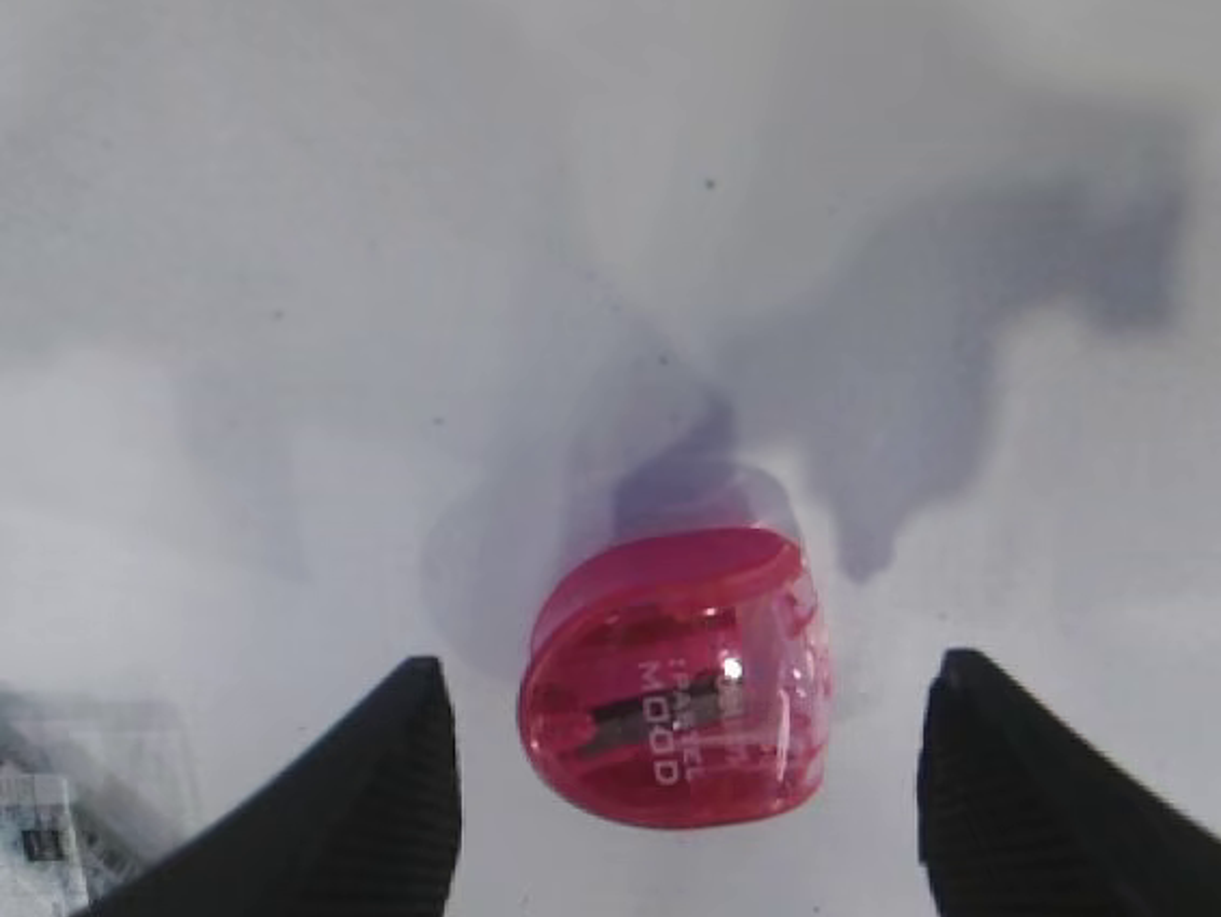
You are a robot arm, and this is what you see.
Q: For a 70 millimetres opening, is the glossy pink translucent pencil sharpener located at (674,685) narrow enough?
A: Yes.
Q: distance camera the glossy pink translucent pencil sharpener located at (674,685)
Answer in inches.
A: 5.3 inches.
